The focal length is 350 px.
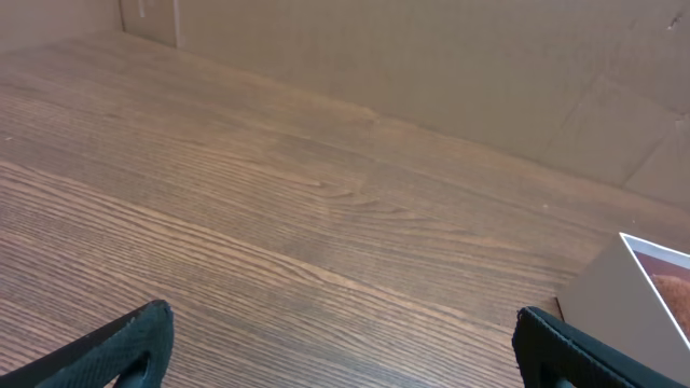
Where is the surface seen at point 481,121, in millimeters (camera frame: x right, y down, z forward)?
(220, -122, 573)

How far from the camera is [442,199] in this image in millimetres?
437

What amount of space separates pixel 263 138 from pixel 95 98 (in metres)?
0.21

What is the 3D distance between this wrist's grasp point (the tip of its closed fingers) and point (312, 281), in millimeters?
205

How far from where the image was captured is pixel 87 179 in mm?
324

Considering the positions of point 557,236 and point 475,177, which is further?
point 475,177

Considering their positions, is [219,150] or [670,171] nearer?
[219,150]

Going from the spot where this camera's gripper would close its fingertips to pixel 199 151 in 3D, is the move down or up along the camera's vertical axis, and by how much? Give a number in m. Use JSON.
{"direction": "up", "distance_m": 0.084}

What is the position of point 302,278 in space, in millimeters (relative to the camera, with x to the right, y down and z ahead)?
(-38, 70, 295)

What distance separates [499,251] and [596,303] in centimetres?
10.7

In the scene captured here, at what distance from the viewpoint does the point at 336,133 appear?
1.660 feet

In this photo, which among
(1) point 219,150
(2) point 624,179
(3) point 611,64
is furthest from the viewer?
(2) point 624,179

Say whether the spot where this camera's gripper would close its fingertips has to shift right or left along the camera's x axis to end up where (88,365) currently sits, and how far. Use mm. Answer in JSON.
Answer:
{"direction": "left", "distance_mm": 47}

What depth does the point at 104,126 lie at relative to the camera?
0.39m

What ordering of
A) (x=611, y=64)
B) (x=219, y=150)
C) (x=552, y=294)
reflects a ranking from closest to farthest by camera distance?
1. (x=552, y=294)
2. (x=219, y=150)
3. (x=611, y=64)

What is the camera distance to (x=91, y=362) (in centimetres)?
6.5

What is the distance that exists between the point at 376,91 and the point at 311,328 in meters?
0.43

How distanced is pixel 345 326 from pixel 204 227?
0.496 ft

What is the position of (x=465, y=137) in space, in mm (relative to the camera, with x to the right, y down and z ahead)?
(201, -99, 595)

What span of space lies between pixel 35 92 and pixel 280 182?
318mm

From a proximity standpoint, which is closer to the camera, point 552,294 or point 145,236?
point 145,236

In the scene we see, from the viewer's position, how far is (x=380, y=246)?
34.7 cm

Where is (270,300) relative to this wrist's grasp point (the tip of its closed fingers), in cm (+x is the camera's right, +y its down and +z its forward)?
(-5.9, 4.8, 17.7)

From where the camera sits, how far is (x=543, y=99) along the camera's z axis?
1.751 ft

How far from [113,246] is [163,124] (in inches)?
7.80

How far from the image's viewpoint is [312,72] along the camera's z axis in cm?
58.6

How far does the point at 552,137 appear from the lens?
0.56m
